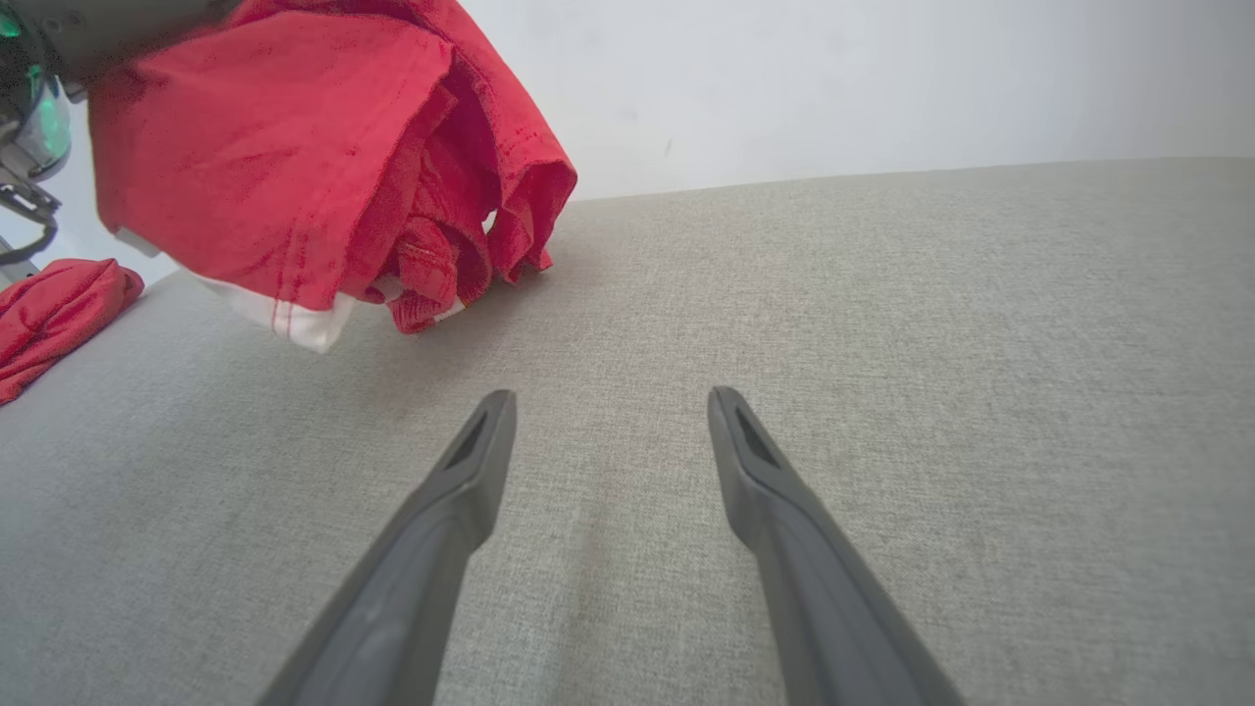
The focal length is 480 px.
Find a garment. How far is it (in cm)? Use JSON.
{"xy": [293, 157], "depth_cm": 16.3}
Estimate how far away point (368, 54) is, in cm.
18.3
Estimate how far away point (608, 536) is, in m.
0.16
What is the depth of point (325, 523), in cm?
18.7
